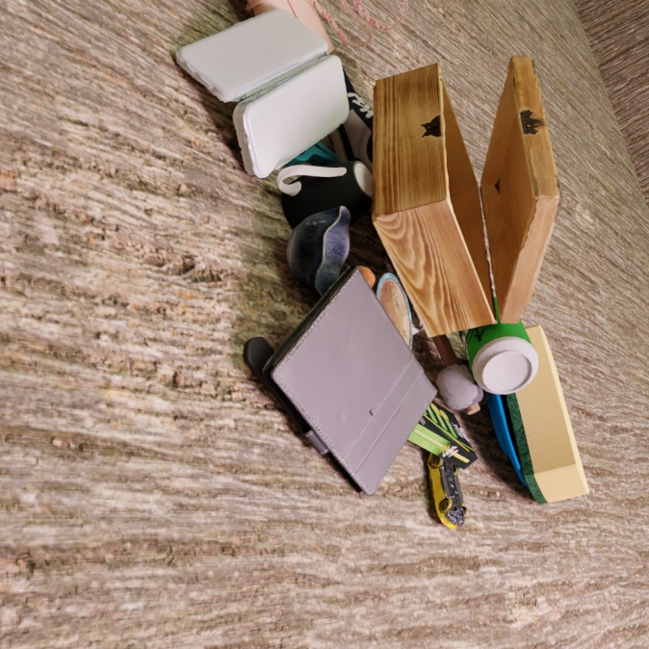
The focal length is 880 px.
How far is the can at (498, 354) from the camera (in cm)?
120.1
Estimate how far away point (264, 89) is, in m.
1.03
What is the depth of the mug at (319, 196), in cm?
107.5
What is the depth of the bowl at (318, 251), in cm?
103.2
